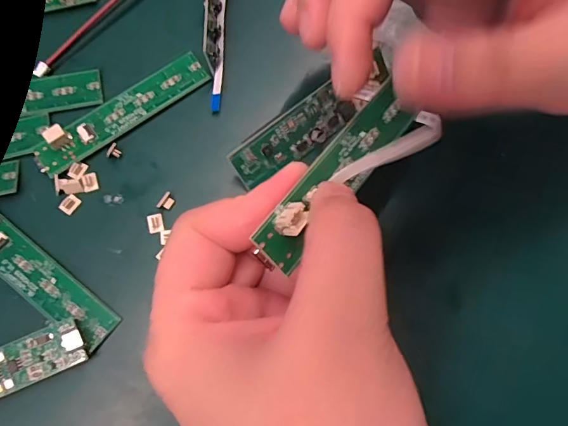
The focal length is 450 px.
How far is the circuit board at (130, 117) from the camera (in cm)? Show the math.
Opposite edges: (37, 163), (203, 65)
Physical size ≈ 8.6 cm
Size in pixels = sqrt((203 - 37)^2 + (163 - 65)^2) = 193 px
Distance from the camera = focal length * physical size / size in pixels = 450 * 8.6 / 193 = 20.1 cm
